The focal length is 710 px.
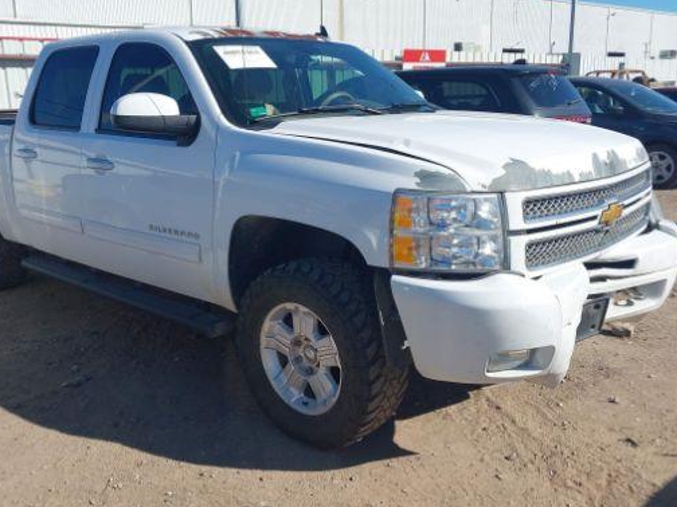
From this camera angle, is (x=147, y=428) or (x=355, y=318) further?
(x=147, y=428)

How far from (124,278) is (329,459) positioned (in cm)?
202

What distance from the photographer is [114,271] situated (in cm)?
434

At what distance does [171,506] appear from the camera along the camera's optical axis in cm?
299

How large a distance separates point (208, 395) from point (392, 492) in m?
1.34

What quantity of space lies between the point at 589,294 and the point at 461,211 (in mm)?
858

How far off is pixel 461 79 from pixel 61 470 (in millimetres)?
6776

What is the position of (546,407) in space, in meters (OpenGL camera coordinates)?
(1.09, -0.81, -3.79)

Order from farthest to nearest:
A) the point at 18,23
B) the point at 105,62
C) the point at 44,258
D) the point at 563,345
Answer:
the point at 18,23 > the point at 44,258 > the point at 105,62 > the point at 563,345

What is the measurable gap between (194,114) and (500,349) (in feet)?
6.56

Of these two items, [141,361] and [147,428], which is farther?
[141,361]

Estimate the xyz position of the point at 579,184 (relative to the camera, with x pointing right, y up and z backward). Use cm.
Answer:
(106, 31, -314)

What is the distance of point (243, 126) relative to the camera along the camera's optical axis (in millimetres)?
3529

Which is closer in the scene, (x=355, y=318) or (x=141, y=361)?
(x=355, y=318)

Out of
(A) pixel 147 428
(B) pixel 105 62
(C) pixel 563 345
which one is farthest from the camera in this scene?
(B) pixel 105 62

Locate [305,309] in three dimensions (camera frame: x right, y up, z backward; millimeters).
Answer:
(-150, -252, -3228)

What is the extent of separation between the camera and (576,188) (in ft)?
10.2

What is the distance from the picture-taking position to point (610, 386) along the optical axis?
3998 millimetres

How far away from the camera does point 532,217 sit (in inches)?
115

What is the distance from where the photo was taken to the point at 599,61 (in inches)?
1726

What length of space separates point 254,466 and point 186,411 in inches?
27.5

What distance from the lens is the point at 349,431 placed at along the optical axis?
3.20 m

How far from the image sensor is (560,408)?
3.77m
